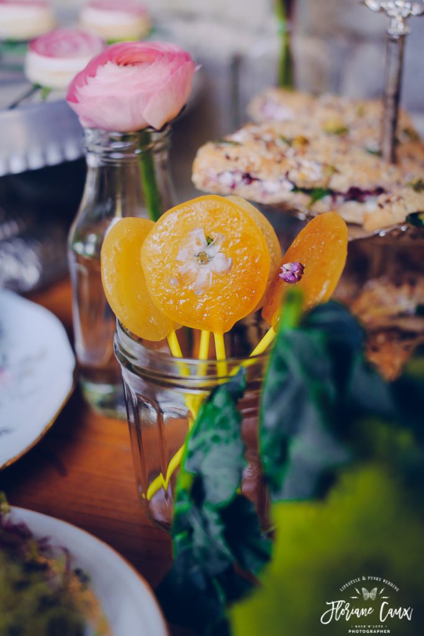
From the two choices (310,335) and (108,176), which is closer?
(310,335)

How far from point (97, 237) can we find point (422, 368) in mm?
277

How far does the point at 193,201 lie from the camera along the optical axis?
0.28m

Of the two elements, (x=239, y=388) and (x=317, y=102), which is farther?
(x=317, y=102)

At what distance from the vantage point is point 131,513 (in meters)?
0.36

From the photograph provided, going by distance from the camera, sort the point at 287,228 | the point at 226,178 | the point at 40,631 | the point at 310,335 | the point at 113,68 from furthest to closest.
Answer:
1. the point at 287,228
2. the point at 226,178
3. the point at 113,68
4. the point at 40,631
5. the point at 310,335

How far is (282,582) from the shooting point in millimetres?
217

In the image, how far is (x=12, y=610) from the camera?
246mm

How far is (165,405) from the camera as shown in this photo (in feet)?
1.03

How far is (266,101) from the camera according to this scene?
560mm

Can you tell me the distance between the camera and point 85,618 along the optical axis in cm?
26

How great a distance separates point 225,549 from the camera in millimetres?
253

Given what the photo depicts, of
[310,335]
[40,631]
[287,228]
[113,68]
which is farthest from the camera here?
[287,228]

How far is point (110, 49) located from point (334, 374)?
0.24 meters

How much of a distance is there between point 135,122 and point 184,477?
21 centimetres

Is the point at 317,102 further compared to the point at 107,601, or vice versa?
the point at 317,102

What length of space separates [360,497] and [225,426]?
0.06 m

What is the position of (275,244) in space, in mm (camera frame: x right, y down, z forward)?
(32, -36, 301)

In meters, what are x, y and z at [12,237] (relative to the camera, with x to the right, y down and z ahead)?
(-0.21, -0.09, 0.65)

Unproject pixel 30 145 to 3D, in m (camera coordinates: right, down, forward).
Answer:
(-0.15, -0.15, 0.52)

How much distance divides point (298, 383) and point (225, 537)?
86 millimetres

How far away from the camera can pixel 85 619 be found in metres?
0.26

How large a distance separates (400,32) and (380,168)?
3.5 inches
